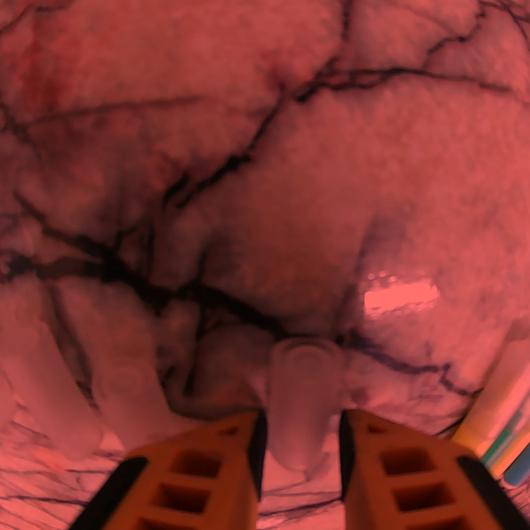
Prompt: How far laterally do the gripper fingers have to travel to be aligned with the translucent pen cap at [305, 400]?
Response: right: 0.005 m

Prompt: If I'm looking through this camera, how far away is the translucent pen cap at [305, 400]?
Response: roughly 0.078 m

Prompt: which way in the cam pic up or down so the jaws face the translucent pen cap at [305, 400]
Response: up

